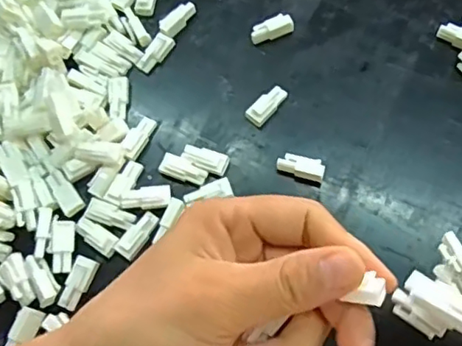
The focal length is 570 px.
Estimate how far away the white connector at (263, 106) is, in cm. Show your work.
Endpoints: (282, 89), (250, 122)
True size ≈ 2.6 cm
Size in pixels = √((282 - 250)² + (122 - 89)²) = 46 px
Depth = focal length × true size / size in pixels = 570 × 2.6 / 46 = 32.2 cm
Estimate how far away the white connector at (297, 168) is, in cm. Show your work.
Endpoints: (276, 160), (324, 173)
True size ≈ 2.6 cm
Size in pixels = √((324 - 276)² + (173 - 160)²) = 50 px
Depth = focal length × true size / size in pixels = 570 × 2.6 / 50 = 29.6 cm
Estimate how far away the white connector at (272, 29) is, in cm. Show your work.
Endpoints: (250, 37), (293, 20)
True size ≈ 2.7 cm
Size in pixels = √((293 - 250)² + (37 - 20)²) = 46 px
Depth = focal length × true size / size in pixels = 570 × 2.7 / 46 = 33.5 cm
